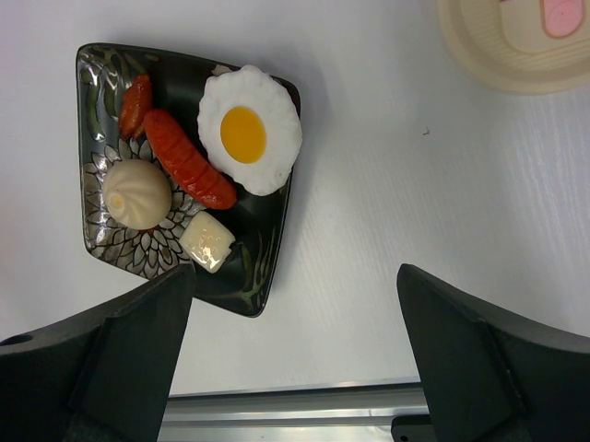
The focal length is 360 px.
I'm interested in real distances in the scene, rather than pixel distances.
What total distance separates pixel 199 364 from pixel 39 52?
0.33m

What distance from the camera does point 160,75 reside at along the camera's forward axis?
26.9 cm

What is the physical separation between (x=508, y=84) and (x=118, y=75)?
0.27 metres

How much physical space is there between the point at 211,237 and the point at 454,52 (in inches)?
8.10

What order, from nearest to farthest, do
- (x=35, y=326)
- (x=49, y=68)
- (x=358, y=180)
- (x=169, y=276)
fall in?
(x=169, y=276)
(x=358, y=180)
(x=49, y=68)
(x=35, y=326)

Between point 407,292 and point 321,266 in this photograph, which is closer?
point 407,292

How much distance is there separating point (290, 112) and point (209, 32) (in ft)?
0.33

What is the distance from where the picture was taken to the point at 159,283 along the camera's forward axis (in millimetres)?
117

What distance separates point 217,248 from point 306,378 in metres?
0.15

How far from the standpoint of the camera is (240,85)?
9.47 inches

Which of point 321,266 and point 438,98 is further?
point 321,266

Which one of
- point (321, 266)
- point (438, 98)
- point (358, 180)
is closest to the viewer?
point (438, 98)

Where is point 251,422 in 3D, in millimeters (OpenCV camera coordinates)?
(-50, 208, 377)

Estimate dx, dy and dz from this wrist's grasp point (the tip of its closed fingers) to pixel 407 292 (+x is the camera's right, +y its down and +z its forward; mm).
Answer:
(43, 6, -13)

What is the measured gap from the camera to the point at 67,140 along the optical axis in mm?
342

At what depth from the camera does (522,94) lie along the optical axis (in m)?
0.21

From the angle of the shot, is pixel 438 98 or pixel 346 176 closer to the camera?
pixel 438 98

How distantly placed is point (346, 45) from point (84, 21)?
8.80 inches

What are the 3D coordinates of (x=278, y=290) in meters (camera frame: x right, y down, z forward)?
(-0.017, 0.057, 0.314)

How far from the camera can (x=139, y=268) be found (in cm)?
33.2

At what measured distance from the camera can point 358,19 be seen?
0.23 m

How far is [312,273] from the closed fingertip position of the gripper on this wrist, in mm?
151

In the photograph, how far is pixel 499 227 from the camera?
0.789ft

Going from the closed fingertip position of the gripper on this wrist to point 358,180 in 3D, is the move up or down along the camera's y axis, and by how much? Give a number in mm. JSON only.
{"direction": "up", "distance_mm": 51}

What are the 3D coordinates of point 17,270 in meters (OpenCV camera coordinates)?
(-0.339, 0.055, 0.430)

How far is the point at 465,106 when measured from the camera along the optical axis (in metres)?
0.23

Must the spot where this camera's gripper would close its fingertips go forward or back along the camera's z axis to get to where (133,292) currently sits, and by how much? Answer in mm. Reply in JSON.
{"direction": "back", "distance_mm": 38}
